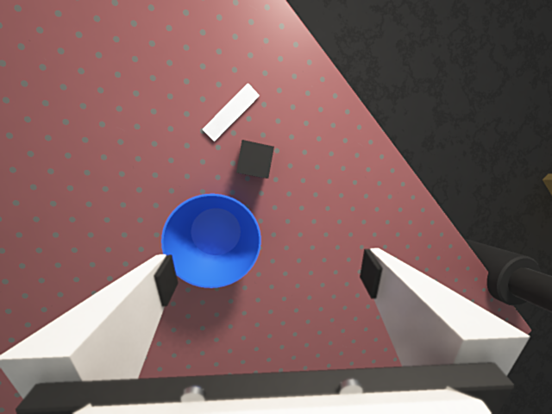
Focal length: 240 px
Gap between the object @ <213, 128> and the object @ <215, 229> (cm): 7.8
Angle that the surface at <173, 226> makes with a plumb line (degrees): 20
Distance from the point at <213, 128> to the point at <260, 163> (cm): 8.2
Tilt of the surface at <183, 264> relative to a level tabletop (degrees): 70
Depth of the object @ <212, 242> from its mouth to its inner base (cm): 5.0
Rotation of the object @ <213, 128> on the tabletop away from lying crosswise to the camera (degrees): 45
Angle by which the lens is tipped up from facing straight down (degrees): 12
